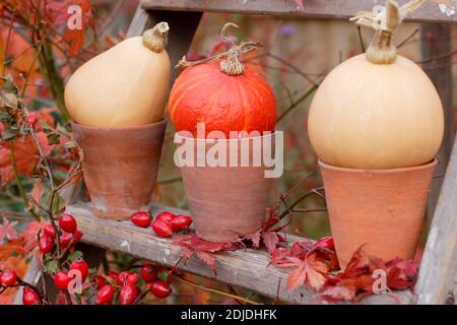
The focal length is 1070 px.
Set the gripper width for the pale yellow squash at pixel 123,83: how wide is it? (in centimetres) Digits only.
=> 14.0
Set the gripper width for the terracotta pot at pixel 376,209: how wide is it? (in centimetres) Digits only.
=> 9.9
nearer the camera? the terracotta pot at pixel 376,209 or the pale yellow squash at pixel 123,83
=> terracotta pot
Length of the terracotta pot rim at pixel 379,171 (longest side)? (in centimetres) Digits only.
=> 11.9
What distance is the terracotta pot rim at pixel 379,171 from the camera at? (in centimetres) Digits only.
=> 107.2
